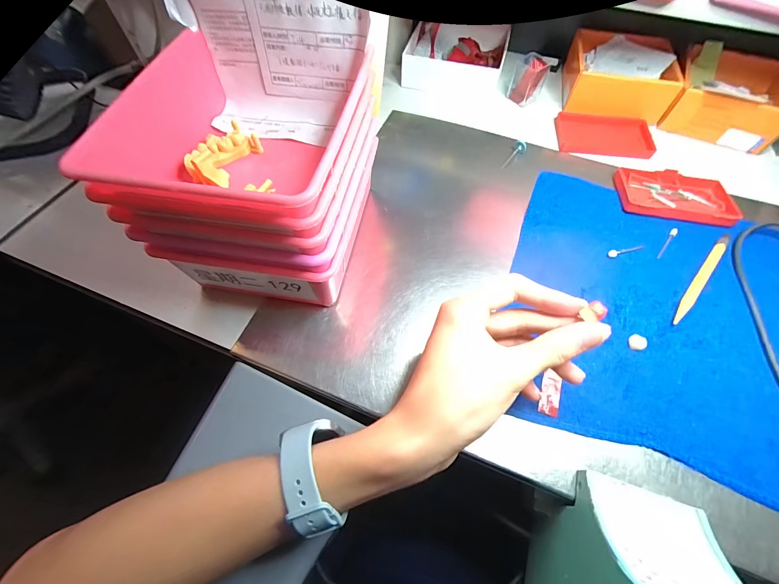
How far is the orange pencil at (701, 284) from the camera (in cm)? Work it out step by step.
Edge pixels: (728, 235), (673, 324)
True size across the view ≈ 9.7 cm
Size in the image = sqrt((728 - 673)^2 + (324 - 235)^2) = 105 px
Focal length ≈ 350 px
Distance from the camera = focal length * true size / size in the image = 350 * 9.7 / 105 = 32.3 cm
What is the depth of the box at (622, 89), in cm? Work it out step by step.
Edge pixels: (562, 77), (683, 77)
True size across the view ≈ 15.8 cm
Size in the image = 683 - 562 = 121 px
Distance from the camera = focal length * true size / size in the image = 350 * 15.8 / 121 = 45.7 cm
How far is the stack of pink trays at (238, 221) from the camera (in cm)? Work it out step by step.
Edge pixels: (60, 168), (372, 168)
True size across the view ≈ 25.9 cm
Size in the image = 372 - 60 = 312 px
Distance from the camera = focal length * true size / size in the image = 350 * 25.9 / 312 = 29.1 cm
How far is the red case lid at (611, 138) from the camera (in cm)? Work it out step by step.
Edge pixels: (555, 131), (652, 139)
True size across the view ≈ 12.2 cm
Size in the image = sqrt((652 - 555)^2 + (139 - 131)^2) = 97 px
Distance from the camera = focal length * true size / size in the image = 350 * 12.2 / 97 = 44.0 cm
